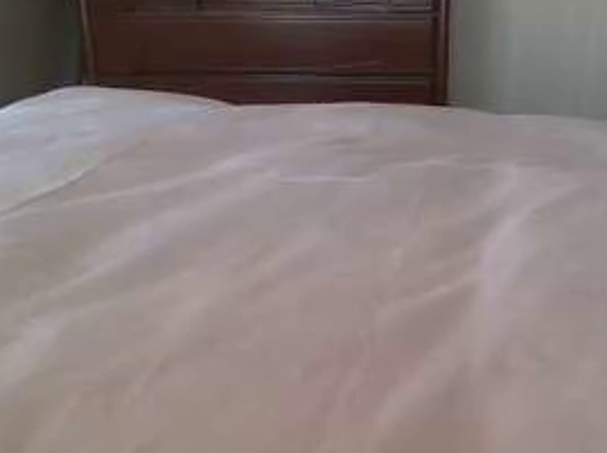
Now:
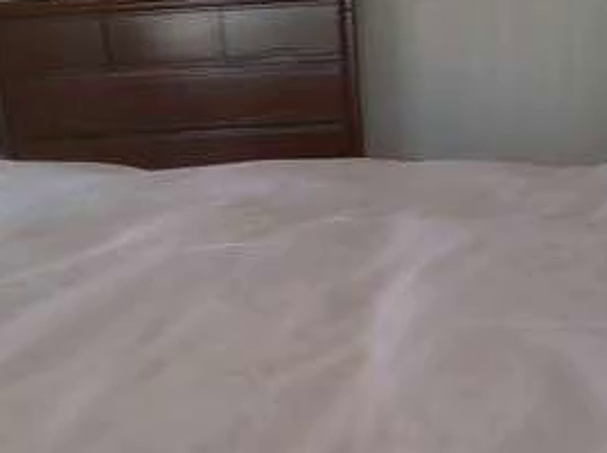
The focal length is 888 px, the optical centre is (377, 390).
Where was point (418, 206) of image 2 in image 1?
[519, 155]
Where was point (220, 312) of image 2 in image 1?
[325, 241]
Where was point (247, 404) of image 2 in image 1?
[359, 329]
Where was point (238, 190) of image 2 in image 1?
[336, 128]
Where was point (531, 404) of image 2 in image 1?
out of view
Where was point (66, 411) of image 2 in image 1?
[178, 322]
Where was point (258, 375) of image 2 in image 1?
[368, 303]
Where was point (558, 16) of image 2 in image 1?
out of view
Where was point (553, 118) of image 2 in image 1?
out of view
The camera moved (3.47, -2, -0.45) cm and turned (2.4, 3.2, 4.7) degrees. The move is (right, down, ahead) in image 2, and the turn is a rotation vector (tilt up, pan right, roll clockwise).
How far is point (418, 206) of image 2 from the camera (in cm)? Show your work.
Same point in image 1: (519, 155)
Lens distortion: small
Corrected for the turn = (519, 155) rotated by (-2.4, -3.2, -4.7) degrees = (450, 187)
Parallax in x = 450 - 418 = 32 px
Pixels from centre = 450 - 377 = 73 px
Depth = (focal length * move right - pixels from centre * move ahead) / parallax = (888 * 3.47 - 73 * (-0.45)) / 32 = (3081.36 - (-32.85)) / 32 = 3114.21 / 32 = 97.3 cm
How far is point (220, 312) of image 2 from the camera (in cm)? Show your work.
Same point in image 1: (325, 241)
Lens distortion: small
Corrected for the turn = (325, 241) rotated by (-2.4, -3.2, -4.7) degrees = (265, 285)
Parallax in x = 265 - 220 = 45 px
Pixels from centre = 265 - 377 = -112 px
Depth = (focal length * move right - pixels from centre * move ahead) / parallax = (888 * 3.47 - (-112) * (-0.45)) / 45 = (3081.36 - 50.4) / 45 = 3030.96 / 45 = 67.4 cm
